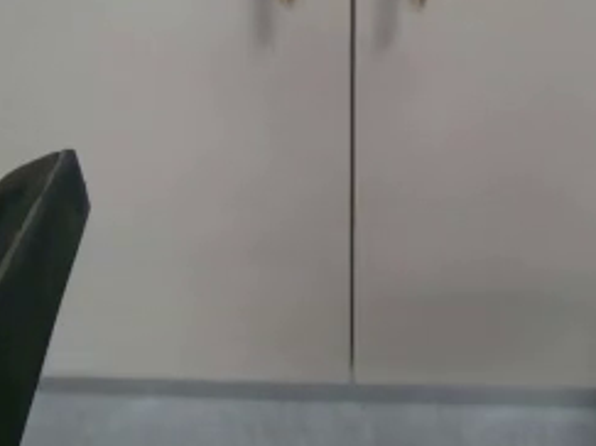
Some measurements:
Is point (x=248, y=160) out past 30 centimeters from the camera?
Yes

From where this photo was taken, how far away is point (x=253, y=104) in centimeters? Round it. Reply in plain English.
Depth: 56 centimeters.

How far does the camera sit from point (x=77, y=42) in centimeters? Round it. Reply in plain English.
Its depth is about 53 centimeters.

